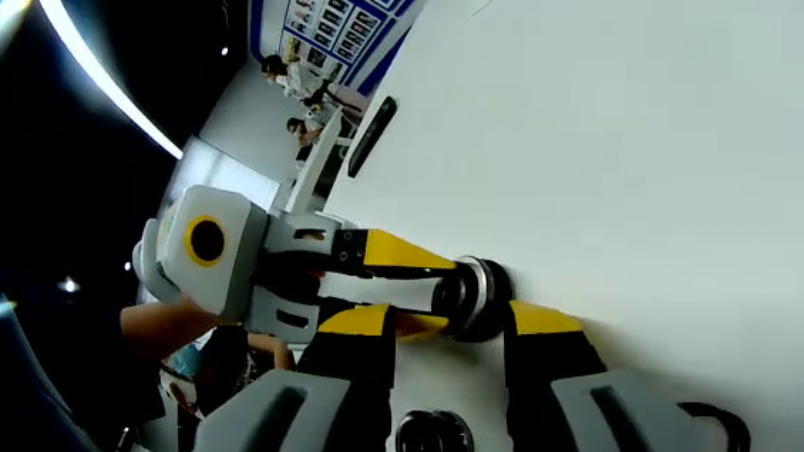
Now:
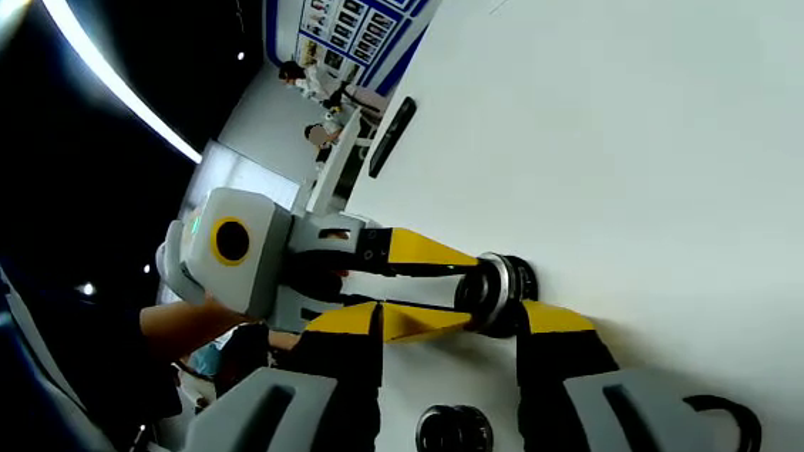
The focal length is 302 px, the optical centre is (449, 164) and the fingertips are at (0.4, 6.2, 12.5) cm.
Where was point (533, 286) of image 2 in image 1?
[508, 291]
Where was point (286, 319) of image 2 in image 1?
[262, 320]
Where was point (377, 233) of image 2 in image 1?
[353, 234]
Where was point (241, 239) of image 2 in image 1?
[216, 239]
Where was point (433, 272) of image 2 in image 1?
[409, 274]
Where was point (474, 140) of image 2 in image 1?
[453, 141]
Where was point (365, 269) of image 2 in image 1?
[341, 270]
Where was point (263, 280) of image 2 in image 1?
[239, 281]
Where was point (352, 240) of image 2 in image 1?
[327, 241]
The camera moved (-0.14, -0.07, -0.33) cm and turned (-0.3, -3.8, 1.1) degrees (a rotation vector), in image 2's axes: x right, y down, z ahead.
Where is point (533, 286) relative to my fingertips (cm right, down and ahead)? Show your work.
In image 1: (508, 291)
Lens distortion: small
Corrected for the turn = (508, 291) rotated by (0.3, 3.8, -1.1) degrees = (531, 290)
Disparity in y = 290 - 286 = 4 px, too small to triangulate
Depth by eye ≈ 12.8 cm
Right of the camera ≈ 3.9 cm
Down from the camera ≈ 5.7 cm
Offset = (right, down, depth) - fingertips = (3.9, 5.7, 12.8) - (0.4, 6.2, 12.5) = (3.5, -0.5, 0.3) cm
Between the fingers? maybe
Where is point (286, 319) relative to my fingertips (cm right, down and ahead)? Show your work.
In image 1: (262, 320)
Lens distortion: too large to triangulate
Depth by eye ≈ 14.5 cm
Right of the camera ≈ -9.8 cm
Down from the camera ≈ 9.3 cm
Offset = (right, down, depth) - fingertips = (-9.8, 9.3, 14.5) - (0.4, 6.2, 12.5) = (-10.2, 3.1, 2.0) cm
Between the fingers? no
